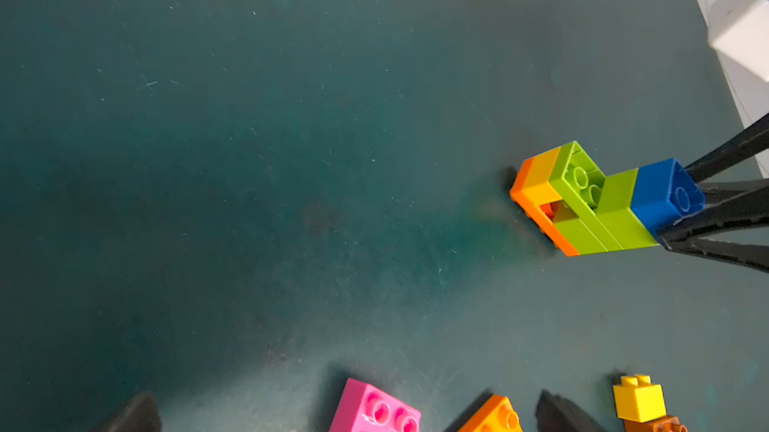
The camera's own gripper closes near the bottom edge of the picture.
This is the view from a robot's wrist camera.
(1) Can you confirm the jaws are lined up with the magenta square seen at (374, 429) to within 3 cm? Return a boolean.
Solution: False
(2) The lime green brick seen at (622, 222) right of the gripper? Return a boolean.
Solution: True
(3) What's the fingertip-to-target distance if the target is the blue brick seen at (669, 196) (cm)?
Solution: Approximately 20.1 cm.
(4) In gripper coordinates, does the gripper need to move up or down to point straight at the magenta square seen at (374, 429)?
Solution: Down.
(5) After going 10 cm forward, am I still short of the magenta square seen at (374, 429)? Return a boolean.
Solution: False
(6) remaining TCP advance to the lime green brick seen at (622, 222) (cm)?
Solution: Approximately 12.9 cm.
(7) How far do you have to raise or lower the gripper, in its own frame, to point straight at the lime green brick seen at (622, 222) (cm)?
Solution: Down: 2.3 cm.
